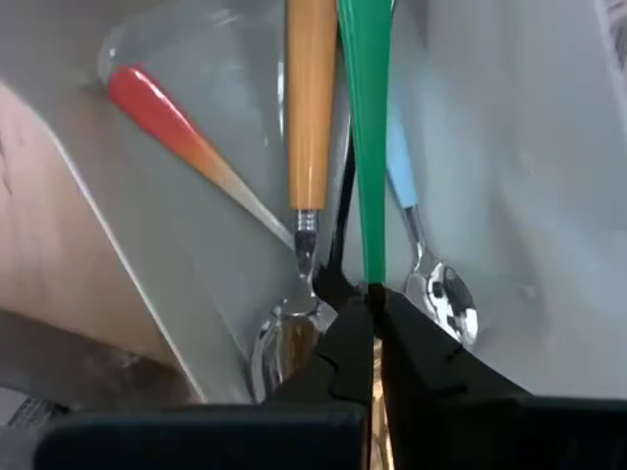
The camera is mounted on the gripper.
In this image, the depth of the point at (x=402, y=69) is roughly 17.1 centimetres.
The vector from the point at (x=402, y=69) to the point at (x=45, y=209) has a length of 14.9 centimetres.
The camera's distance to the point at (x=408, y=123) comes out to 17.5 centimetres.
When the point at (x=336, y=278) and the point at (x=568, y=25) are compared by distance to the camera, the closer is the point at (x=568, y=25).
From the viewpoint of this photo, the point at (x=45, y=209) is 16.2 centimetres away.
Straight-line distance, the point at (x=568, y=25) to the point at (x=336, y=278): 11.4 centimetres.
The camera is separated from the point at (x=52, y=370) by 15.9 centimetres.
